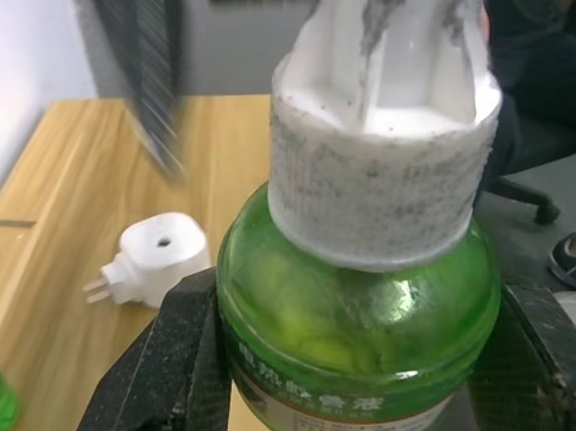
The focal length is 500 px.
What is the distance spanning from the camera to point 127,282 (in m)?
0.322

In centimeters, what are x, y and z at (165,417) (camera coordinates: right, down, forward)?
(-1.4, 2.3, 5.7)

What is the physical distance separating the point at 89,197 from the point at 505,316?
40.0 centimetres

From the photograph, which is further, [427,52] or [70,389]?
[70,389]

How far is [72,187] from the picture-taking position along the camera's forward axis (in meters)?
0.429

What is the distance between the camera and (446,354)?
0.207 feet

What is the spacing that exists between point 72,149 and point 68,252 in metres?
0.139

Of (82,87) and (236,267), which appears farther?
(82,87)

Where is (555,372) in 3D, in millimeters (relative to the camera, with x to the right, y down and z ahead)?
(33, 19, 60)

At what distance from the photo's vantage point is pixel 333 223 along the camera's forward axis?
0.056 m

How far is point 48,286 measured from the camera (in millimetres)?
346

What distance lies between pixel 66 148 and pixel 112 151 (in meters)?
0.043

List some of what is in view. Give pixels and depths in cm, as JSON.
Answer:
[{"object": "mosquito repellent heater", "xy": [155, 258], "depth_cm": 31.6}]

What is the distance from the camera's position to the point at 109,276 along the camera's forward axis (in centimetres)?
32.1

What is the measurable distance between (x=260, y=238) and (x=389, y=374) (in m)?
0.024

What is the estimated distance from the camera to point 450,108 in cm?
5.3

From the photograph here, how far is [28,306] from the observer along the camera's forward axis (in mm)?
332
